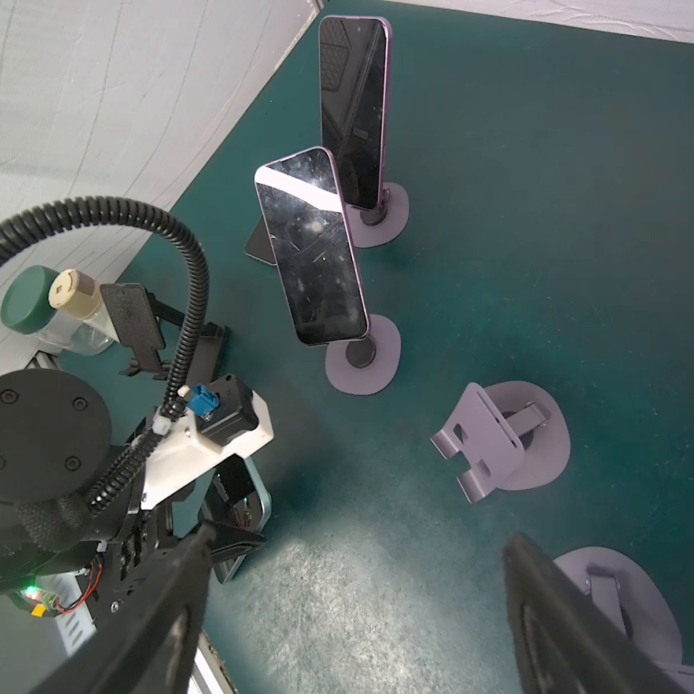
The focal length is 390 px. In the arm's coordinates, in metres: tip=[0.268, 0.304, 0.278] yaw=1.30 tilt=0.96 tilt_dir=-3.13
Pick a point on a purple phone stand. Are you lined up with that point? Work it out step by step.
Purple phone stand: at (503, 439)
Going straight down, the gripper lands at: (474, 538)
Offset right in the image: about 0.035 m
Offset up in the image: about 0.056 m
Image right, in the arm's axes = (cos(yaw), sin(yaw)) = (cos(1.30), sin(1.30)) = (0.267, 0.964)
Image up, in the arm's axes = (-sin(yaw), cos(yaw)) = (-0.964, 0.267)
Move = offset right * image right + offset up * image up = 0.035 * (0.267, 0.964) + 0.056 * (-0.964, 0.267) = (-0.045, 0.049) m
New position = tip + move = (0.268, 0.304) + (-0.045, 0.049) = (0.223, 0.353) m
Distance to move = sqrt((-0.045)^2 + 0.049^2) = 0.067 m
Lined up (within 0.02 m)? 0.067 >= 0.02, so no
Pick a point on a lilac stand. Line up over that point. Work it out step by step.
Lilac stand: at (360, 381)
Going straight down, the gripper lands at: (474, 538)
Offset right in the image: about -0.093 m
Offset up in the image: about 0.134 m
Image right, in the arm's axes = (cos(yaw), sin(yaw)) = (cos(1.30), sin(1.30)) = (0.267, 0.964)
Image up, in the arm's axes = (-sin(yaw), cos(yaw)) = (-0.964, 0.267)
Move = offset right * image right + offset up * image up = -0.093 * (0.267, 0.964) + 0.134 * (-0.964, 0.267) = (-0.154, -0.054) m
New position = tip + move = (0.268, 0.304) + (-0.154, -0.054) = (0.114, 0.250) m
Distance to move = sqrt((-0.154)^2 + (-0.054)^2) = 0.163 m
Lined up already (within 0.02 m)? 0.163 >= 0.02, so no
